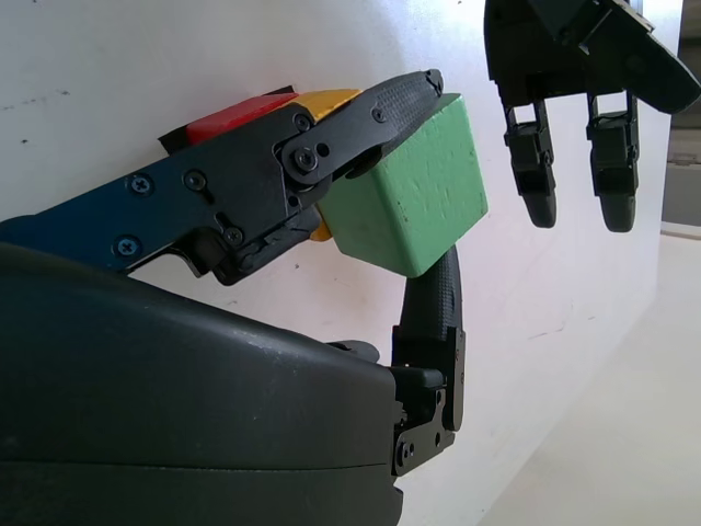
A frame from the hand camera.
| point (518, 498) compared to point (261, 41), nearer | point (261, 41) |
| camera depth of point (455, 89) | 35.2 centimetres |
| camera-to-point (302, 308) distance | 31.1 centimetres |
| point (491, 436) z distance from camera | 54.4 centimetres |
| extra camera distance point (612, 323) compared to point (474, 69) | 36.0 centimetres |
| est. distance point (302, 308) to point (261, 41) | 17.3 centimetres |
